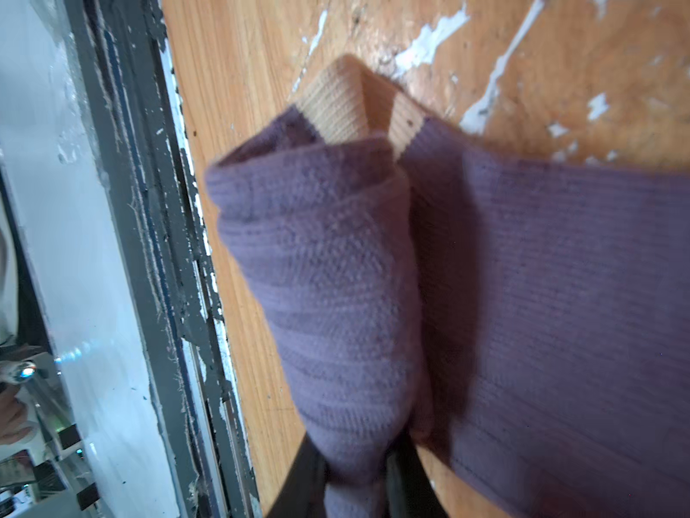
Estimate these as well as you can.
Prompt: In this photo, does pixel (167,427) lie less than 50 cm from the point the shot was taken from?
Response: Yes

